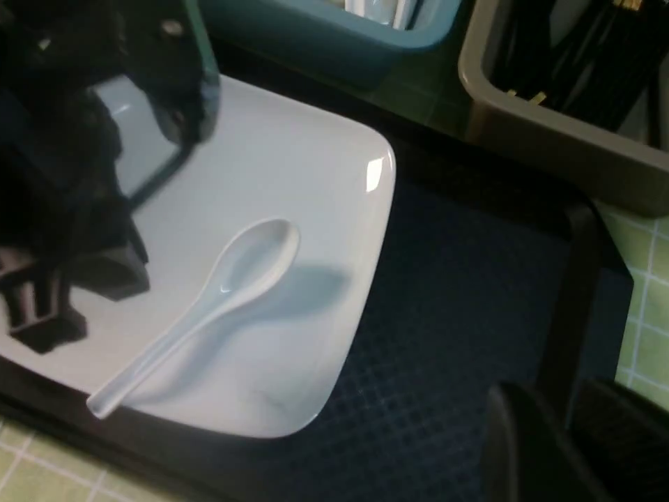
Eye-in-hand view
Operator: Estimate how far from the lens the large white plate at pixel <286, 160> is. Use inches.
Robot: 17.6 inches
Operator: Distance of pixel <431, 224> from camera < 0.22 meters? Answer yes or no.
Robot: no
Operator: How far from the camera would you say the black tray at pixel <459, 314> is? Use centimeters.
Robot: 42.4 centimeters
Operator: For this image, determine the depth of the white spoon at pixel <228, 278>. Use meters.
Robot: 0.408 meters
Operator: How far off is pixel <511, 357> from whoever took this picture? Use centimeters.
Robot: 41.7 centimeters
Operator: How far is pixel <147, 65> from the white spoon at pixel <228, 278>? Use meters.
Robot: 0.200 meters
